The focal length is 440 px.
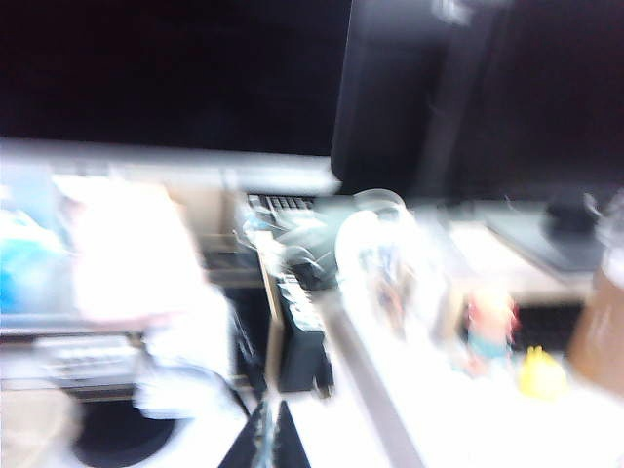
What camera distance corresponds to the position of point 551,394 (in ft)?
1.567

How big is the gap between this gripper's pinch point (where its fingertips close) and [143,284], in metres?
0.352

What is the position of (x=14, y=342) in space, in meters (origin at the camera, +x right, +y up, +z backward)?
(-0.279, -0.101, -0.408)

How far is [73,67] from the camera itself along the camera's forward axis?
1.217 feet

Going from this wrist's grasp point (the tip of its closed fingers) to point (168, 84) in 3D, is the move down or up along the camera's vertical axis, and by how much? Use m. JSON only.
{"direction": "up", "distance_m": 0.170}

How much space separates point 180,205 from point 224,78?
242 mm

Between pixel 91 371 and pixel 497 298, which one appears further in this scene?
pixel 497 298

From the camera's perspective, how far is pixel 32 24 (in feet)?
1.154

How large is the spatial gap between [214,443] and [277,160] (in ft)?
0.951

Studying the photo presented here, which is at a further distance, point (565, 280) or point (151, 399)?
point (565, 280)

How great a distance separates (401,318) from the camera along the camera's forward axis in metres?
0.529

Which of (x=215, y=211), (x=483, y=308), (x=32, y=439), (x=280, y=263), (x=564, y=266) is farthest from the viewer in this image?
(x=280, y=263)

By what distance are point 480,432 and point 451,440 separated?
1.25 inches

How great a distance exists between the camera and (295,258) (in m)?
0.737

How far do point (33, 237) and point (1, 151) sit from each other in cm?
11.4

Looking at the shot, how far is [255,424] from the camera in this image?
0.085m

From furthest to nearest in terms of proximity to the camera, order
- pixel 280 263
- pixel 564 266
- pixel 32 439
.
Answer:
1. pixel 280 263
2. pixel 564 266
3. pixel 32 439

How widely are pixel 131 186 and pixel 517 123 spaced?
489 millimetres

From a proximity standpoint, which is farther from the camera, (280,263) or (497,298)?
(280,263)

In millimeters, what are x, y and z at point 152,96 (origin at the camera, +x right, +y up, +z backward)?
(-147, 122, -397)

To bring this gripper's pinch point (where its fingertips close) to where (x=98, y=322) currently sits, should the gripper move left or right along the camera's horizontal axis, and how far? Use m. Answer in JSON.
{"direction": "left", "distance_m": 0.183}

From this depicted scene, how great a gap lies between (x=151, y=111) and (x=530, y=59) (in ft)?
1.376

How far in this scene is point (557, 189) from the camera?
23.62 inches

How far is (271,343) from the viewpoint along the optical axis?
0.467 m

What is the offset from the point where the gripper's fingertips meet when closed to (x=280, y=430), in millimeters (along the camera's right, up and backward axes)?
(2, 0, 12)

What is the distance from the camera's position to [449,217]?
61.7 cm

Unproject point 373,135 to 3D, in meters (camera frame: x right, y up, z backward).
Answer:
(0.079, 0.137, -0.624)
